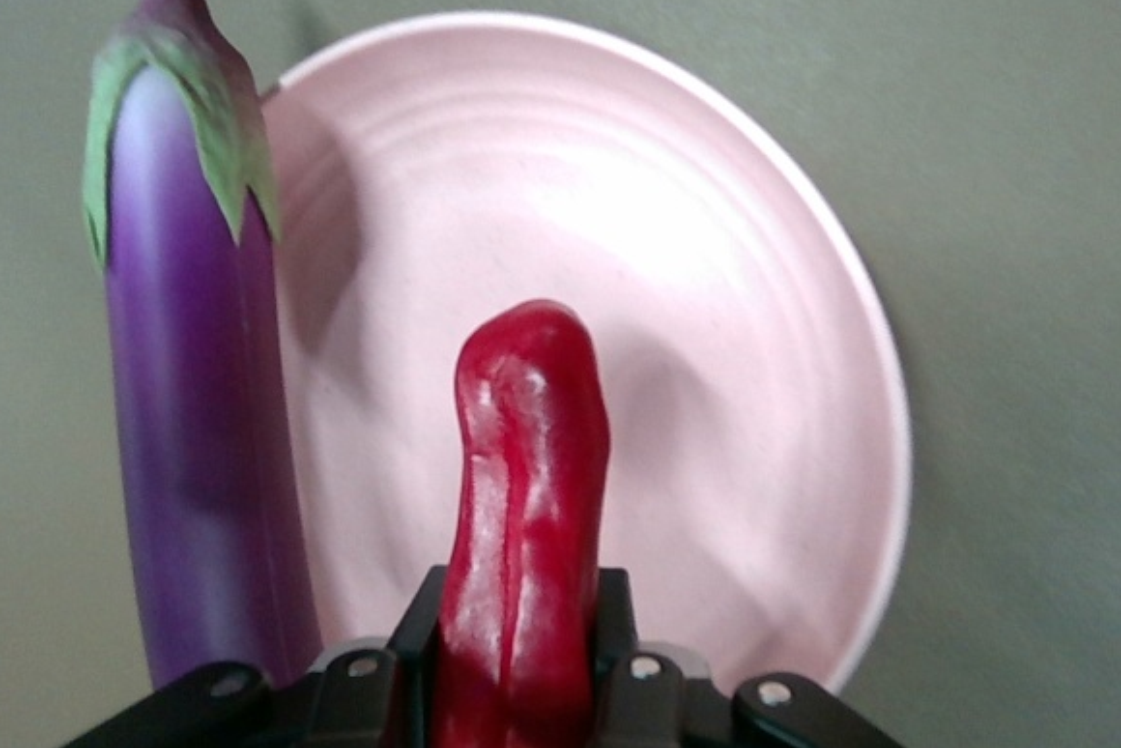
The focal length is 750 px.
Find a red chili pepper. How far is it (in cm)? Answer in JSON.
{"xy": [518, 522], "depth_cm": 12.5}
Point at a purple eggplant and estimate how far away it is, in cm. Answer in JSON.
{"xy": [188, 370], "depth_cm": 16.2}
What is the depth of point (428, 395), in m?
0.205
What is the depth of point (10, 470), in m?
0.274
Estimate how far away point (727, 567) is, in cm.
18.5
